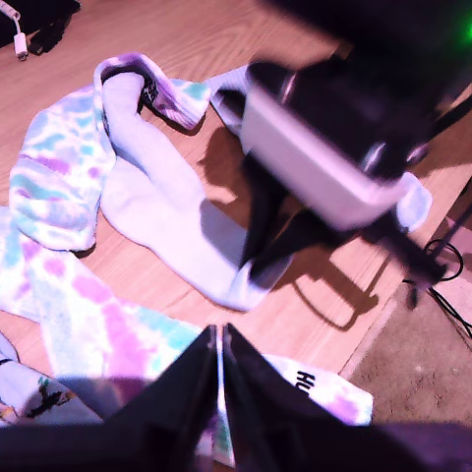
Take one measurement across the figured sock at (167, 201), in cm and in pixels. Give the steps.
Actual size ≈ 18.1 cm
Edge pixels: (108, 128), (253, 306)
Size in the image = √((253 - 108)² + (306 - 128)²) = 230 px
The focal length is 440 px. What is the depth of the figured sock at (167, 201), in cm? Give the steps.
Depth = focal length · actual size / size in the image = 440 · 18.1 / 230 = 34.6 cm
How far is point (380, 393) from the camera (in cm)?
103.0
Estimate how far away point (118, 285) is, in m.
0.321
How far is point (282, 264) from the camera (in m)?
0.325
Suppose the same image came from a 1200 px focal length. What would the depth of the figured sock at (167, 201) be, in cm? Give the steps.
Depth = focal length · actual size / size in the image = 1200 · 18.1 / 230 = 94.4 cm
